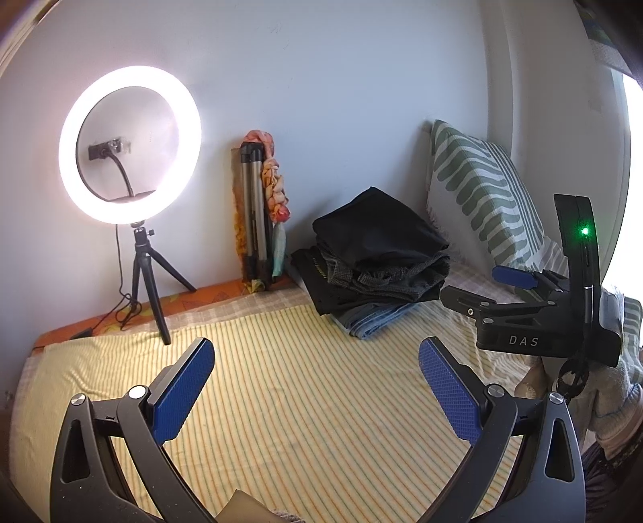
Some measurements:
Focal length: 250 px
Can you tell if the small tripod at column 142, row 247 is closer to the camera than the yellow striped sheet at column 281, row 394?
no
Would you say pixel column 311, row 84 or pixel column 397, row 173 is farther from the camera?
pixel column 397, row 173
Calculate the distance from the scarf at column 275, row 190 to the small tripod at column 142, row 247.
26.7 centimeters
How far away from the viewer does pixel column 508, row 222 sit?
55.5 centimeters
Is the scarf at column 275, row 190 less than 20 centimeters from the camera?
no
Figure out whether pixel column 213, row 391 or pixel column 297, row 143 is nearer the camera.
pixel column 213, row 391
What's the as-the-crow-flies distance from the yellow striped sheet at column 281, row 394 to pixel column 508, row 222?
72.5 centimeters
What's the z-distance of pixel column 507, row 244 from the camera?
52.8 centimeters
